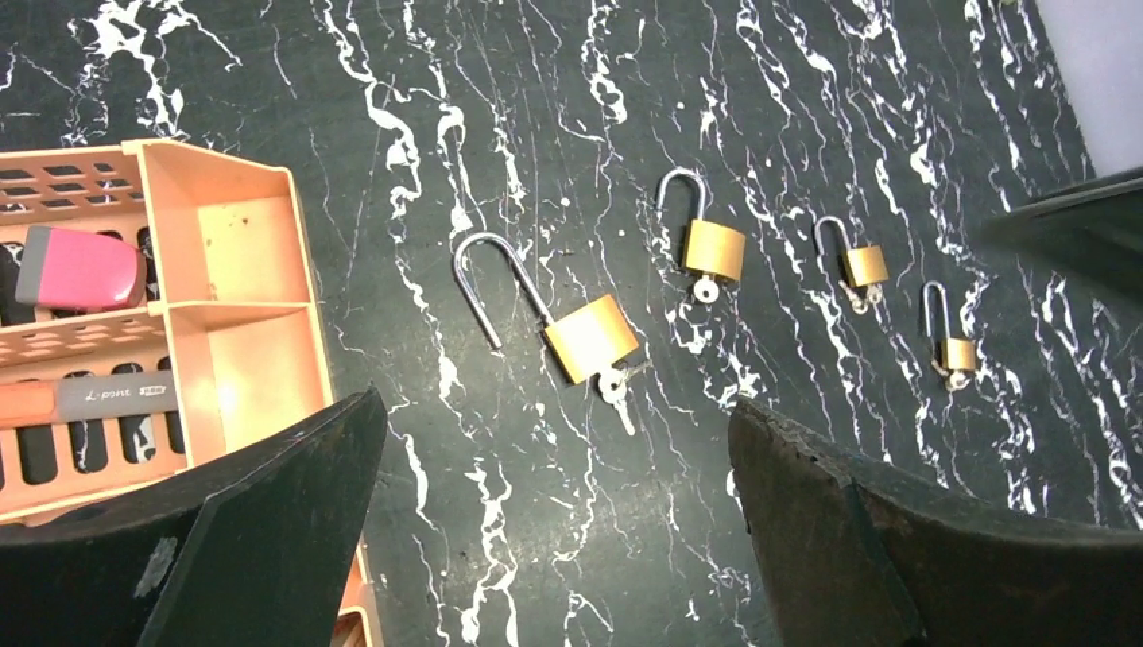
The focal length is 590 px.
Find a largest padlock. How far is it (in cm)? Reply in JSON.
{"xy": [593, 340], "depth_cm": 40.9}
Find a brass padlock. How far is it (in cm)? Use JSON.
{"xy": [716, 243], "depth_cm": 44.8}
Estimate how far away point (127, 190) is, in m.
0.319
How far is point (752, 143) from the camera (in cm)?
49.3
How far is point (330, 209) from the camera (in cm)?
38.7
